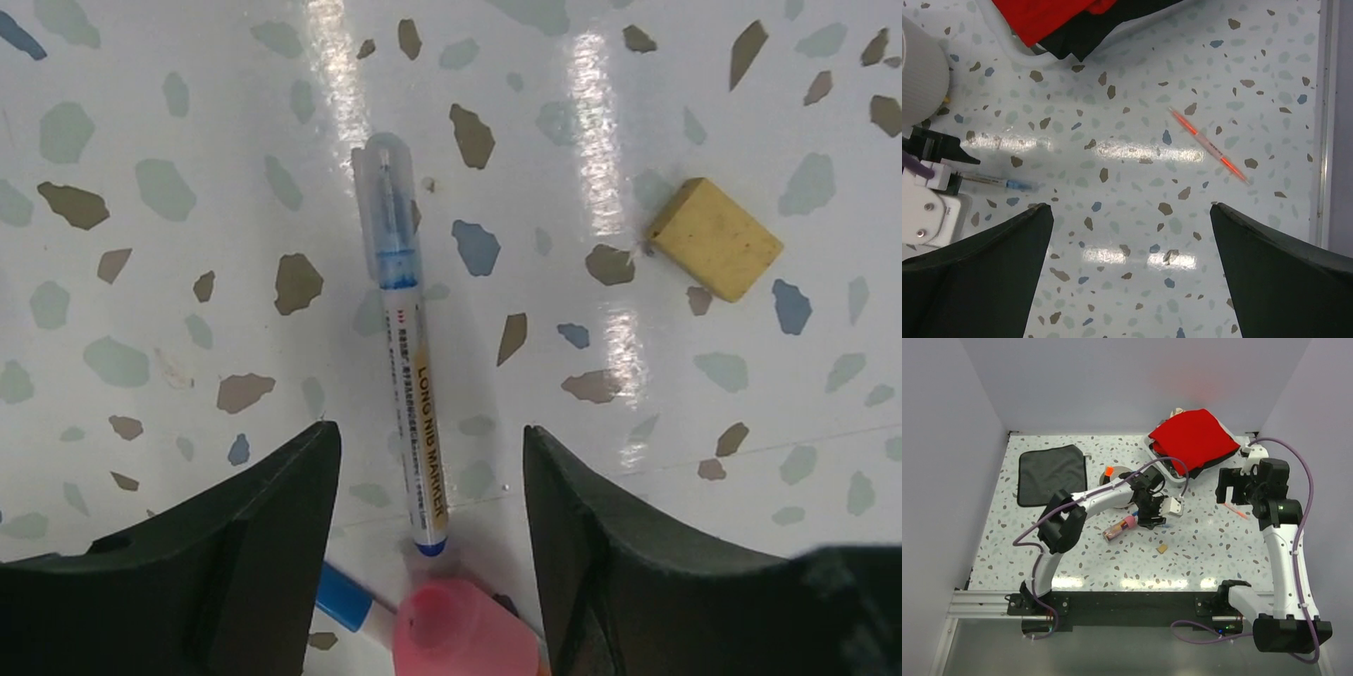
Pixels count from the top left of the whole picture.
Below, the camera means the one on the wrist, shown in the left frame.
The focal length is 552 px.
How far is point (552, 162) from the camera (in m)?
0.162
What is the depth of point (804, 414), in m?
0.185
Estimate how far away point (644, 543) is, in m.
0.072
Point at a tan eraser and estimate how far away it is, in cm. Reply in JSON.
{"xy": [716, 238], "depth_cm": 15.7}
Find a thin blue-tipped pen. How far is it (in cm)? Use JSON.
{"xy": [403, 368], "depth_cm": 17.1}
